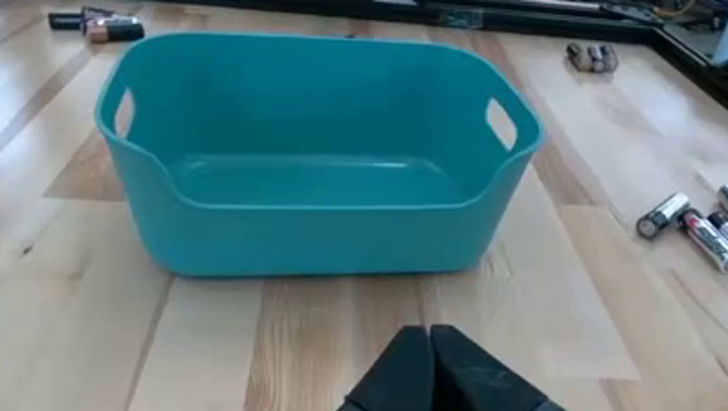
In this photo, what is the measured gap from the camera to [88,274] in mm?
286

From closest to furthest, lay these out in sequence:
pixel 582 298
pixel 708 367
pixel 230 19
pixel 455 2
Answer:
pixel 708 367 → pixel 582 298 → pixel 230 19 → pixel 455 2

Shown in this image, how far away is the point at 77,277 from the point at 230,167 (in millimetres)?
125

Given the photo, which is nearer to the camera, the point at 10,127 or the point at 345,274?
the point at 345,274

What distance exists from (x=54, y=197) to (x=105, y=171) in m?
0.037

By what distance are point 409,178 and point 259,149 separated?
0.102 metres

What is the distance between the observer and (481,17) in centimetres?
70.2

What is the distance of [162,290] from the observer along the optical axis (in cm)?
28.3

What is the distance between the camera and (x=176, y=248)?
0.276 m

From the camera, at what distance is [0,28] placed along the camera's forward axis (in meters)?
0.555

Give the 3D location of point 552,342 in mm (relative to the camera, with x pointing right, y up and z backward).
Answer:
(90, -65, -278)

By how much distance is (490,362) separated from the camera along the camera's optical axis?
86 millimetres

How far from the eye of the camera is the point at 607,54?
63.6cm

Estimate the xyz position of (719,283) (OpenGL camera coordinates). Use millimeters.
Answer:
(201, -44, -331)

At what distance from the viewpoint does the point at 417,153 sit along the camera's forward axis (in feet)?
1.346

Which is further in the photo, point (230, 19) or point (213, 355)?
point (230, 19)

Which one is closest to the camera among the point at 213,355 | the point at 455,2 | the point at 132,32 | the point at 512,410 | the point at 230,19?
the point at 512,410

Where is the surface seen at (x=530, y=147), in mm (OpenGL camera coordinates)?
(76, 26, -272)

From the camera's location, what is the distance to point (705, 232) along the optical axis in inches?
13.99

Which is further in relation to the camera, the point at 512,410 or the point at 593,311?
the point at 593,311

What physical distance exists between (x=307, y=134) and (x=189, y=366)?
200 millimetres

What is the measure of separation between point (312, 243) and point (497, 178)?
9.0 cm

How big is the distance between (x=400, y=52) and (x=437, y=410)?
0.336 metres
